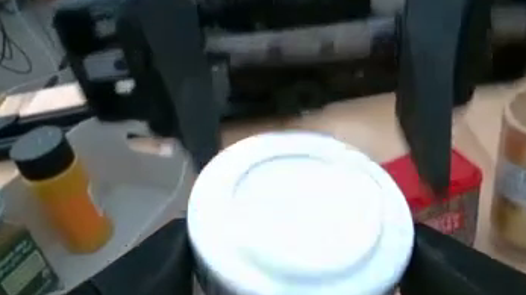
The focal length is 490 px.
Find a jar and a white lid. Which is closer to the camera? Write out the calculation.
Jar: pixel (0, 254), depth ≈ 35.6 cm
White lid: pixel (300, 223), depth ≈ 9.7 cm
Comparison: 9.7 < 35.6
Answer: white lid
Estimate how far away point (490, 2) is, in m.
0.179
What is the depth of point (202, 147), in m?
0.143
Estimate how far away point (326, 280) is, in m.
0.090
